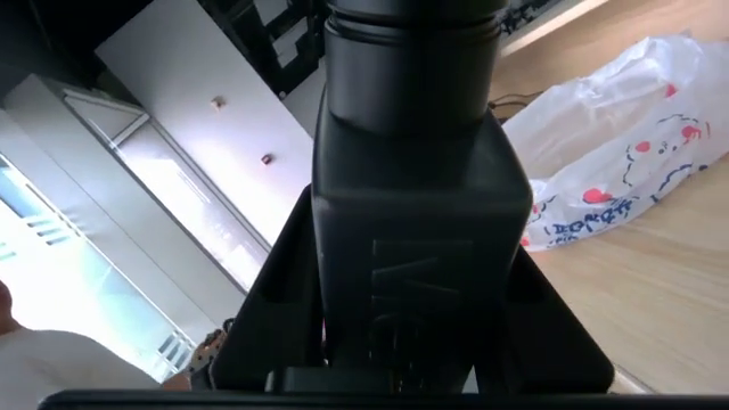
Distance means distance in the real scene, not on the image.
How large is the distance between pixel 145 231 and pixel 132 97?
1.625 metres

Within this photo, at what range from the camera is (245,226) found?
3.439 m

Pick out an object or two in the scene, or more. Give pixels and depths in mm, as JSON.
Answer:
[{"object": "bottle", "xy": [410, 228], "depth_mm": 62}]

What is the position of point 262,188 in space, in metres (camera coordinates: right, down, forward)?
(-0.918, -0.157, 3.431)

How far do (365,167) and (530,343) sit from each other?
0.150ft

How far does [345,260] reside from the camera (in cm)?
6.6

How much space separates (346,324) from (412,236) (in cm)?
2.7

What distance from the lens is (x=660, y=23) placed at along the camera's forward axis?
607 millimetres

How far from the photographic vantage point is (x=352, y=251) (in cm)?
6.5

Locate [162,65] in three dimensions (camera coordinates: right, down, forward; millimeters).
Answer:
(-1756, -1235, 3242)

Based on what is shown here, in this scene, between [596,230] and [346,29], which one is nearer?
[346,29]

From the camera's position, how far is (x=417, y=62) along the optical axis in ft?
0.199

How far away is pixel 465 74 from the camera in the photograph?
0.064 meters

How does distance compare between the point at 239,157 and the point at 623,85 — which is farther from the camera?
the point at 239,157

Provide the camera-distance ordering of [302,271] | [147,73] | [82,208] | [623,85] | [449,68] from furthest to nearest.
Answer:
[147,73], [82,208], [623,85], [302,271], [449,68]

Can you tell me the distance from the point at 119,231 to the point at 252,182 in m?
1.281

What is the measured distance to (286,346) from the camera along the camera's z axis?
68 millimetres

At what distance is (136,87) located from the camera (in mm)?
3253
